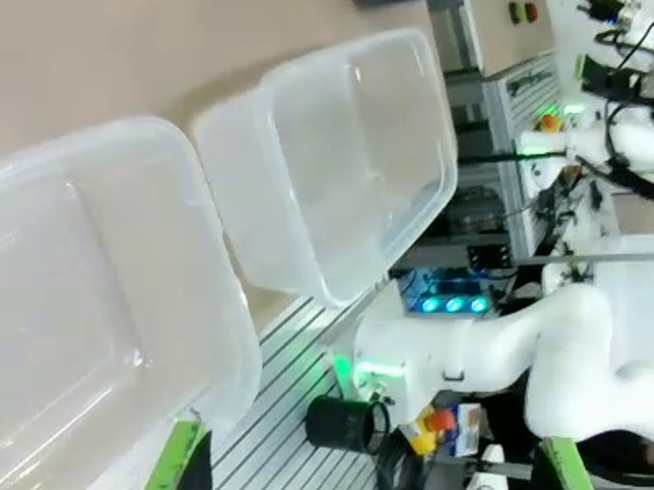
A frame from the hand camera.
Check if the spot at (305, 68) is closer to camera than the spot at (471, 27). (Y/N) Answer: Y
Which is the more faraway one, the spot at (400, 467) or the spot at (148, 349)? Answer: spot at (400, 467)
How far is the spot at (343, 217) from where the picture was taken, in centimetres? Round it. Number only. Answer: 69
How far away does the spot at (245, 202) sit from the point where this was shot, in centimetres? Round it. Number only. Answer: 49
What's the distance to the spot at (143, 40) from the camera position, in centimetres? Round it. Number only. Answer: 46
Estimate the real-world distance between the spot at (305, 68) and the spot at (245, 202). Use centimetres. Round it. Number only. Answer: 12
